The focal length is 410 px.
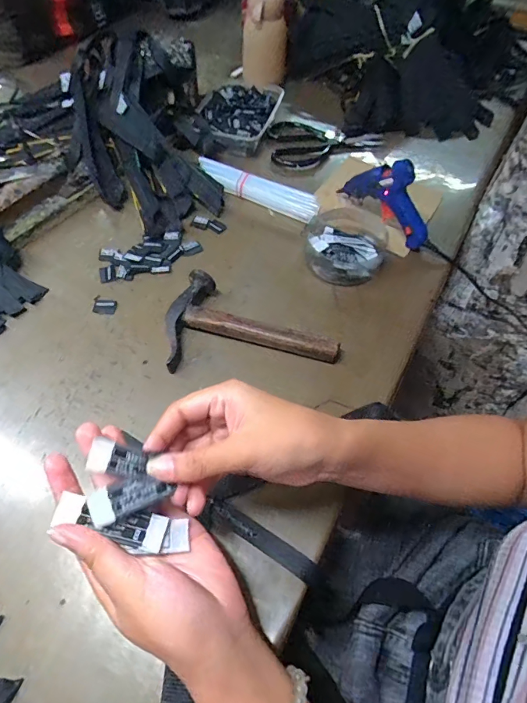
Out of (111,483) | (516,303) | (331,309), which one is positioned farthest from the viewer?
(516,303)

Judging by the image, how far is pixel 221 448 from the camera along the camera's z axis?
25.0 centimetres

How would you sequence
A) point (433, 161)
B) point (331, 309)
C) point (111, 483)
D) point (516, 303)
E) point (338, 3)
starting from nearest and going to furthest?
point (111, 483) → point (331, 309) → point (516, 303) → point (433, 161) → point (338, 3)

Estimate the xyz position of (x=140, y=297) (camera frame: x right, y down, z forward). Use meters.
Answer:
(-0.145, -0.064, 0.486)

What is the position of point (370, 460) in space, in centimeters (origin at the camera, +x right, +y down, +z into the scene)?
(7.4, 7.5, 28.7)

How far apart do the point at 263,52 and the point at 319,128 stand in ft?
0.61

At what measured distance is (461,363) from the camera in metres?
0.70

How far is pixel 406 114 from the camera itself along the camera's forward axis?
859mm

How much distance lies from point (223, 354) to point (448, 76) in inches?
29.54

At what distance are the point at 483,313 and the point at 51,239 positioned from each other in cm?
60.8

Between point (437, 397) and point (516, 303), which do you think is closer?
point (516, 303)

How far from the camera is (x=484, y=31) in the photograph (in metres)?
0.82

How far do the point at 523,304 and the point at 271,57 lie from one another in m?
0.61

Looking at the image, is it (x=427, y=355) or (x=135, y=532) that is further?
(x=427, y=355)

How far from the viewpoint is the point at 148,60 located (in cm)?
58.7

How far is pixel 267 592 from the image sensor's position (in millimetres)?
325

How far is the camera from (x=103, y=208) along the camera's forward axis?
0.57 meters

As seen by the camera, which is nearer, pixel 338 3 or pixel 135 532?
pixel 135 532

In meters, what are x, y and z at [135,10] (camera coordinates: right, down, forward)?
(-0.324, -0.864, 1.048)

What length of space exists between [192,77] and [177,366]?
478mm

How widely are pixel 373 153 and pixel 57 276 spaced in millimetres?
513

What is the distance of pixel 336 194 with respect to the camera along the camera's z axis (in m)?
0.60

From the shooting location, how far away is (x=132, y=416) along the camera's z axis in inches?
15.75
